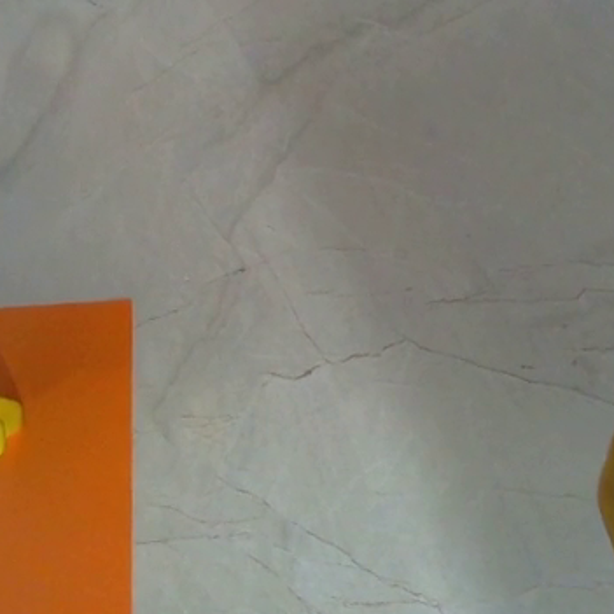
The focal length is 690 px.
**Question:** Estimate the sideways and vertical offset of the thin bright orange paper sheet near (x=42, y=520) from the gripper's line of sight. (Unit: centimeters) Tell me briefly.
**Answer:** About 11.6 cm left and 24.7 cm down.

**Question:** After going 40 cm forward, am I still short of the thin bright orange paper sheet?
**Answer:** nope

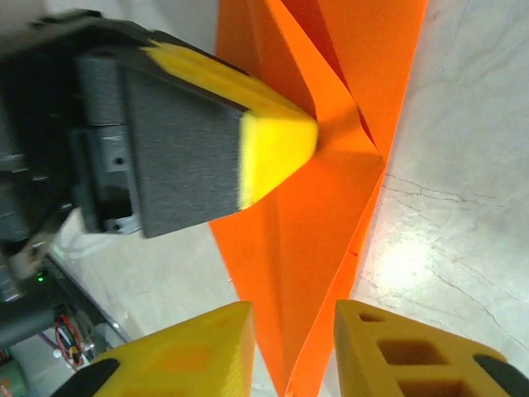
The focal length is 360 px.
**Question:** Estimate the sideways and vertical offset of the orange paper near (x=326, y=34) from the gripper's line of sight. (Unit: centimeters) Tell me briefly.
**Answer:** About 1.2 cm right and 6.5 cm up.

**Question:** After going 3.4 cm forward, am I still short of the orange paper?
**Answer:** yep

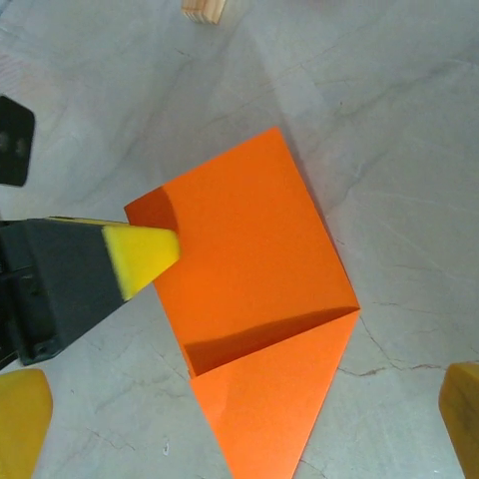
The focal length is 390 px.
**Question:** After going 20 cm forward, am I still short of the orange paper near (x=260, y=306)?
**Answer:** nope

